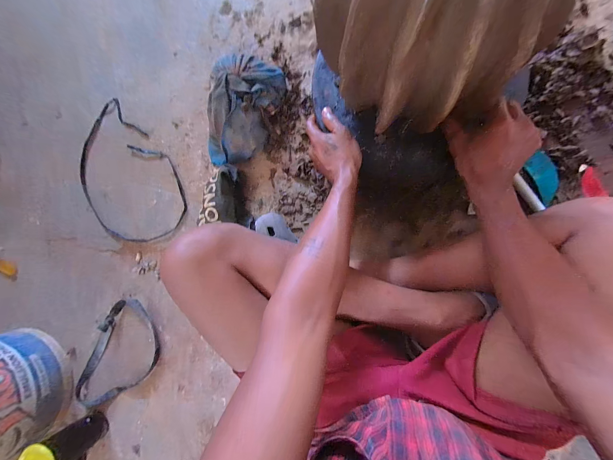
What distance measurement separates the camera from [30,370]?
23.08 inches

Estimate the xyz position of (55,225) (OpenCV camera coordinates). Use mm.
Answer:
(-637, -11, 659)

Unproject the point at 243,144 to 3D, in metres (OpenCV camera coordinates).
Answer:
(-0.131, -0.179, 0.543)

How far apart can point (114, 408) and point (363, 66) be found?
0.888 metres

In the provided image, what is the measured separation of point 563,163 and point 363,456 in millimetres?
574

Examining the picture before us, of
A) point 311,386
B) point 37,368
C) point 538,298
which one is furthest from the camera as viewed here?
point 37,368

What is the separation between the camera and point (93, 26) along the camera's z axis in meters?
0.688

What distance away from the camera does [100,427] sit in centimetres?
63.3

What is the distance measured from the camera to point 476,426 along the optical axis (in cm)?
34.6

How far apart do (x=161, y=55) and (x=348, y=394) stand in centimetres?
80.9

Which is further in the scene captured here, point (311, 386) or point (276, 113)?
point (276, 113)

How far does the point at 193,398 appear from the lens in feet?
1.942

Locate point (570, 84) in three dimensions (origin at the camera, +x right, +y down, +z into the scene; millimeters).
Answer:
(474, -261, 468)

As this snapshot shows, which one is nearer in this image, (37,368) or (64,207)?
(37,368)

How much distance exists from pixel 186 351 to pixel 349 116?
615 mm

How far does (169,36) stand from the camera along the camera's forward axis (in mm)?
630

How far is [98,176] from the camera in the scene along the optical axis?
0.652 metres

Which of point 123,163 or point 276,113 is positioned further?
point 123,163

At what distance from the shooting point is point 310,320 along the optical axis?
0.930 ft

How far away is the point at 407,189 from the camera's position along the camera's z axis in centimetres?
52.4

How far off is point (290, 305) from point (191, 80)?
593 millimetres

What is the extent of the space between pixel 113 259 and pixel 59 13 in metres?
0.717

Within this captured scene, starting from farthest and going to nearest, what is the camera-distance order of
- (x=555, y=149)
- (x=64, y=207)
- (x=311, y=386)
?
(x=64, y=207) → (x=555, y=149) → (x=311, y=386)
